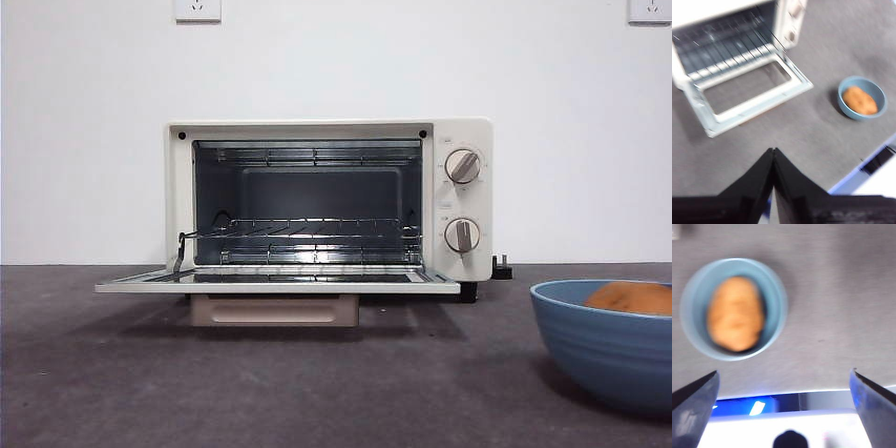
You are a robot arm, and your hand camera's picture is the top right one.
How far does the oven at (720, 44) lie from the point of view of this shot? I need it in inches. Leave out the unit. 23.5
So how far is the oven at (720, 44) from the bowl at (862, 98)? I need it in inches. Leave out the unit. 16.1
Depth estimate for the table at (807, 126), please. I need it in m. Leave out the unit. 0.544
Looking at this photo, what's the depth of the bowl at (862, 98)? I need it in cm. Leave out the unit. 53.8
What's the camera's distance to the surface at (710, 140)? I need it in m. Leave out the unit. 0.487
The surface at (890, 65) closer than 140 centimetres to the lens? yes
